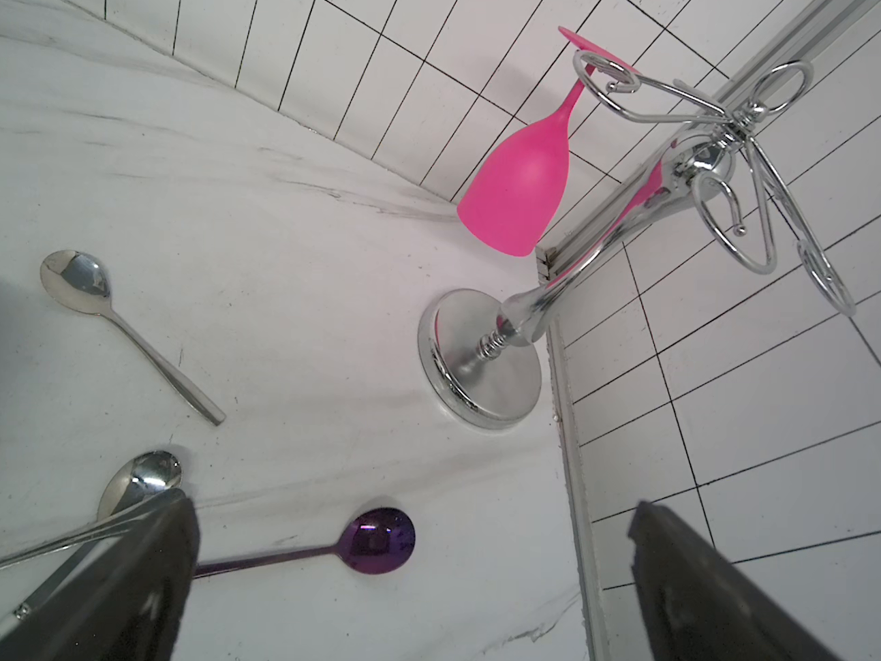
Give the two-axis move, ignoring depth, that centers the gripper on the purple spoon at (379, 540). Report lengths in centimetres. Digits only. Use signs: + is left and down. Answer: (+2.6, +21.8)
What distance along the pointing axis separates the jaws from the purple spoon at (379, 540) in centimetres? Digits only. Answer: 14.8
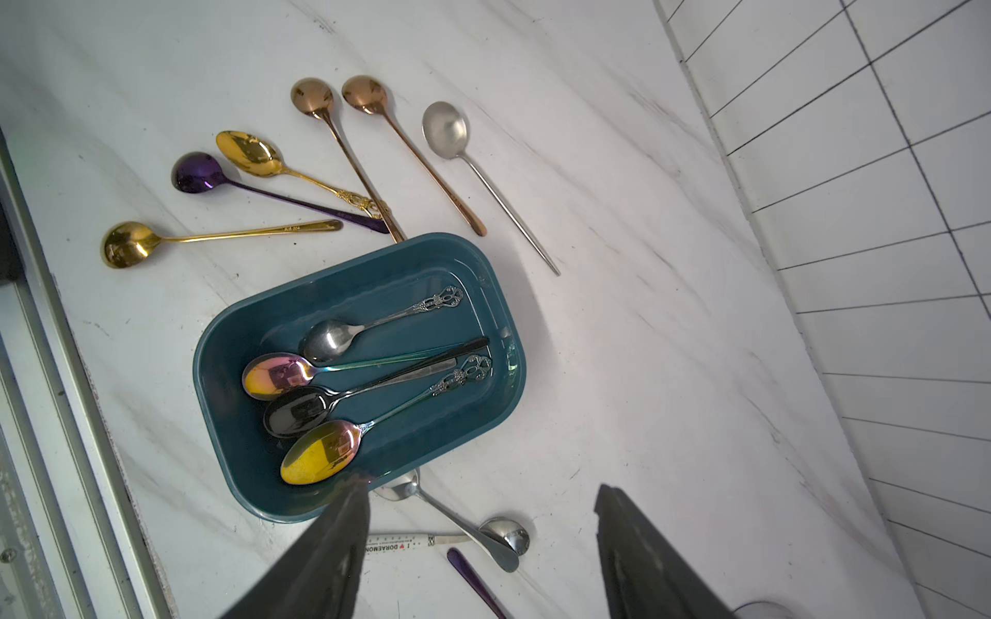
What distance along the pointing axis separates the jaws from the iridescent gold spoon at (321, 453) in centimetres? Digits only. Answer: 15.2
